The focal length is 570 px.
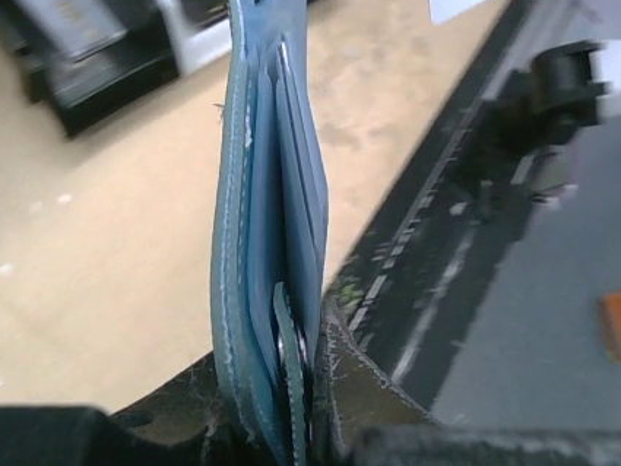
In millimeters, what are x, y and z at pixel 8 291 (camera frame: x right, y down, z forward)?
(-232, 45, 442)

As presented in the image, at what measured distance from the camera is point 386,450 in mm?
35

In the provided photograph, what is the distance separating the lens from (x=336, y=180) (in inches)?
22.75

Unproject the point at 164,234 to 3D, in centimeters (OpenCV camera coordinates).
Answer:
(-12.7, 0.1, 49.8)

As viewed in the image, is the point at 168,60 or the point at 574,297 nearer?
the point at 168,60

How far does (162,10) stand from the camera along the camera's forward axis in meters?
0.47

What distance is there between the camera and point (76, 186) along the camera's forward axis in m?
0.48

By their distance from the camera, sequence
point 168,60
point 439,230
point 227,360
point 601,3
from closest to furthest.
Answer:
point 227,360
point 168,60
point 439,230
point 601,3

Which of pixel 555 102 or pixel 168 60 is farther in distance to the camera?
pixel 555 102

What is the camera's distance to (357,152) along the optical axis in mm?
597

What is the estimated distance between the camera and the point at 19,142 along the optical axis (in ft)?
1.55

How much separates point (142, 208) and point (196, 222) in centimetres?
4.8

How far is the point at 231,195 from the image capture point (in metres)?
0.10

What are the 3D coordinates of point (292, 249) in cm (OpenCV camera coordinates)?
(-0.4, 0.3, 11.8)

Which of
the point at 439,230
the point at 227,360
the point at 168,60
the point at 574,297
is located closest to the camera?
the point at 227,360

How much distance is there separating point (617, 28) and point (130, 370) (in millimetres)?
796

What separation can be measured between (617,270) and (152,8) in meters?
0.60

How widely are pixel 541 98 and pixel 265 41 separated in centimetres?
51.7

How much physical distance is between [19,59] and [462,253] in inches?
17.59

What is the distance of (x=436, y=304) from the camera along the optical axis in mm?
577

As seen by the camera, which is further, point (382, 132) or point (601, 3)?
point (601, 3)

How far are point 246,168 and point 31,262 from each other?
41.4cm

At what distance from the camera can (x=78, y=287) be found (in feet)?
1.51
